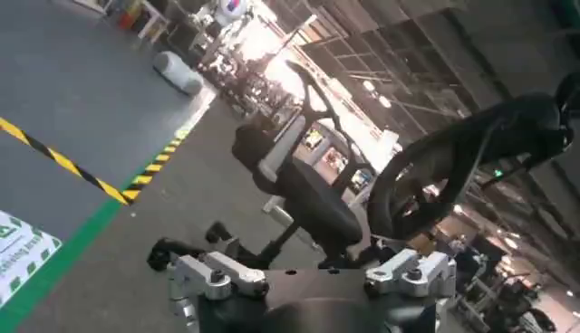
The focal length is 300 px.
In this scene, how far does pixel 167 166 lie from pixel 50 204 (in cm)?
83.7

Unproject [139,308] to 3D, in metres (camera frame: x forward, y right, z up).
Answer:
(0.807, -0.419, -0.368)

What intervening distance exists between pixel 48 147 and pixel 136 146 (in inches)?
21.90

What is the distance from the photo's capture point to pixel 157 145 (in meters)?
1.85

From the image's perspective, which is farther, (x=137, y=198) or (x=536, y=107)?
(x=137, y=198)

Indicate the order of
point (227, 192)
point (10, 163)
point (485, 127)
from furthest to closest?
point (227, 192)
point (10, 163)
point (485, 127)

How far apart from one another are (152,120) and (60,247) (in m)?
1.58

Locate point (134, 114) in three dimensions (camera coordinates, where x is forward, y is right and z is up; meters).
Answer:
(2.014, -1.074, 0.392)

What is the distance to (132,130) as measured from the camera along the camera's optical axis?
1.76m

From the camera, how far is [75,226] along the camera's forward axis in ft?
2.88

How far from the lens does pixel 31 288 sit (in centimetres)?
65.2

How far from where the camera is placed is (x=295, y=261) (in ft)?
6.39

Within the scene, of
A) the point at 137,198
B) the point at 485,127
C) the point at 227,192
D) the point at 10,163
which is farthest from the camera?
the point at 227,192

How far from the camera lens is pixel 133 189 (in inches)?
49.71

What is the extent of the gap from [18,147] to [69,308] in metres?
0.63

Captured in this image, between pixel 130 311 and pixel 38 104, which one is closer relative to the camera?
pixel 130 311

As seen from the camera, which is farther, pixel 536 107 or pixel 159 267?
pixel 159 267

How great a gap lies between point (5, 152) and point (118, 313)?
24.97 inches

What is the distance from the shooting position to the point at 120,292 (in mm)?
806

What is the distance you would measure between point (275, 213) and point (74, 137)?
147.8 centimetres

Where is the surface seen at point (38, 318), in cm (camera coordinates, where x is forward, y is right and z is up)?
(61.5, -52.8, -30.3)

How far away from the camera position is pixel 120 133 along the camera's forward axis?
162.2 cm

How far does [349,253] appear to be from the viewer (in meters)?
0.92
